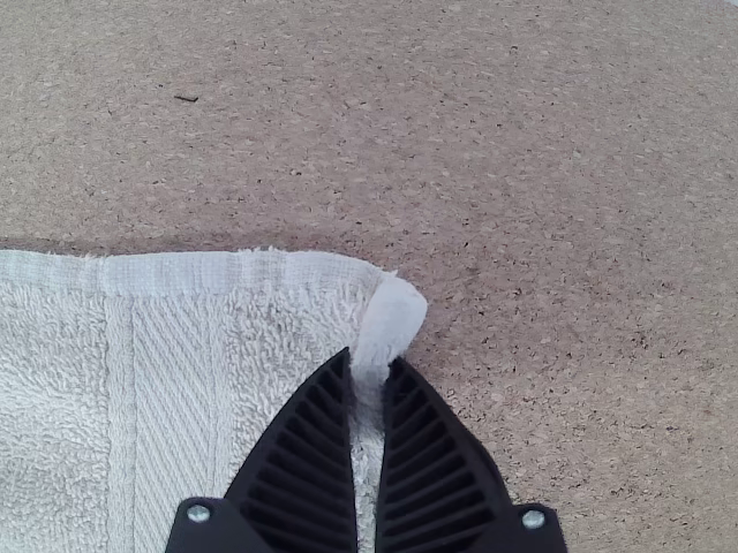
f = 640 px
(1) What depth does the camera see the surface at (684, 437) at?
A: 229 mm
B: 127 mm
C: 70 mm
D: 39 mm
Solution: B
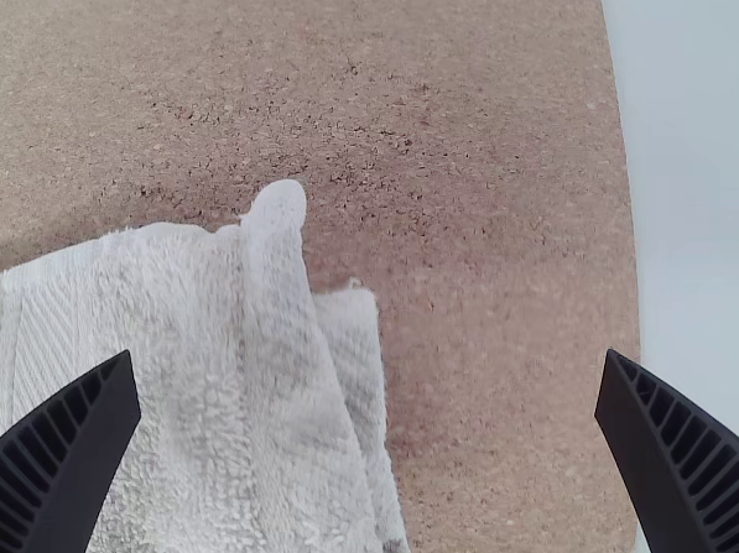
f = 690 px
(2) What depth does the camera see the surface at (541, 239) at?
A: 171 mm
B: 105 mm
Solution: A
